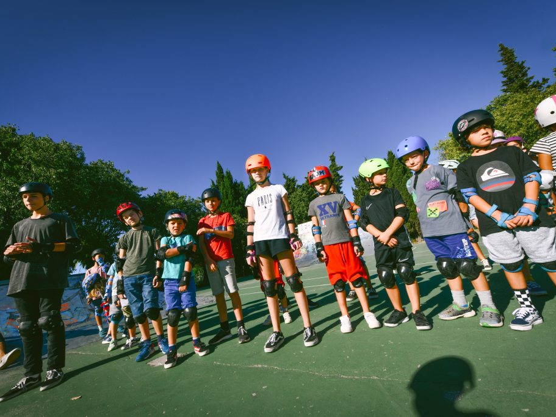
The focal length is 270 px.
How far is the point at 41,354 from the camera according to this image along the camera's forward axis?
338 centimetres

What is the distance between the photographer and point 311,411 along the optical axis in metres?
1.81

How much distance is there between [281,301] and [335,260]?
187 centimetres

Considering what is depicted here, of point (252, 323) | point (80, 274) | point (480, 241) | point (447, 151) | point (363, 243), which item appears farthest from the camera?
point (447, 151)

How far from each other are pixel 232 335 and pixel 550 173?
444 cm

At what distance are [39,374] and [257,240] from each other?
10.7 ft

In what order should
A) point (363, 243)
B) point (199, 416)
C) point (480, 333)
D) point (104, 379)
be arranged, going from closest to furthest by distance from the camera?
point (199, 416), point (480, 333), point (104, 379), point (363, 243)

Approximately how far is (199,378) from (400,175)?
35.5 meters

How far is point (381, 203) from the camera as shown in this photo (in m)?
3.55

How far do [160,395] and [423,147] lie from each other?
12.8 feet

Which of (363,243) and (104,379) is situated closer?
(104,379)

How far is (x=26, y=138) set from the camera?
19.9 meters

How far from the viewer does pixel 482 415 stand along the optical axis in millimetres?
1496

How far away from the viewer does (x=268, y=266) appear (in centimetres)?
352

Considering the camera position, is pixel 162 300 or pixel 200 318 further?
pixel 162 300

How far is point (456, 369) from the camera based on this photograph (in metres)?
2.02

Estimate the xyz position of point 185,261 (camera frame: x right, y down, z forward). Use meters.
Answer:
(-1.35, 0.77, 3.90)

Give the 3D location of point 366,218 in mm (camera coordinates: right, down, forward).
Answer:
(1188, 132, 3663)

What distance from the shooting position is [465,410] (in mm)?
1552

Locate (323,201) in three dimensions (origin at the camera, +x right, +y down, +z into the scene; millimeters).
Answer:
(662, -97, 3938)

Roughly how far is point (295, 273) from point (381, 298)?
8.22 ft

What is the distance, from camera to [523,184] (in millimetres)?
2633

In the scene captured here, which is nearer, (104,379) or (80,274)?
(104,379)
